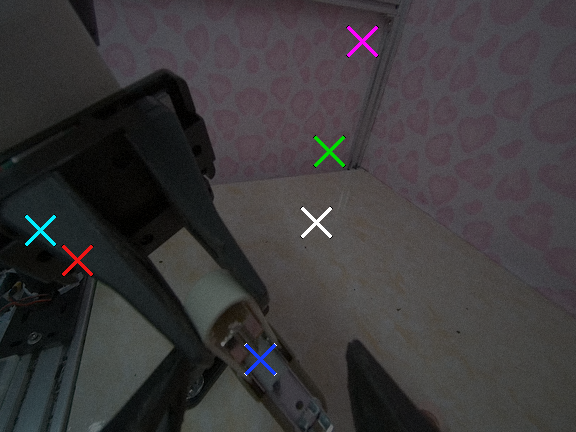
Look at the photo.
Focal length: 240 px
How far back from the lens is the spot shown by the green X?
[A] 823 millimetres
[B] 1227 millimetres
A
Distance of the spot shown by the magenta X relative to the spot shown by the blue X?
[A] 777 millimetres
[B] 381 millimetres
A
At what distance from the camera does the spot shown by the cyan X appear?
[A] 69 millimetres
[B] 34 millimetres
A
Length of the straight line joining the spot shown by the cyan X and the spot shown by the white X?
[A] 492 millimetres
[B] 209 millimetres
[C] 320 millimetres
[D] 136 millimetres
A
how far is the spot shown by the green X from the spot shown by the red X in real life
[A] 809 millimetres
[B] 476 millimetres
A
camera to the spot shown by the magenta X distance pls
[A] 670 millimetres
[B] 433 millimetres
A
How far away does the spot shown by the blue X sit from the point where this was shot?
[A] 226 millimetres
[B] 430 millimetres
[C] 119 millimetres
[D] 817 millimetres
C
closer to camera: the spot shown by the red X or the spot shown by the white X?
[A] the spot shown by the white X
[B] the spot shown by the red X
B
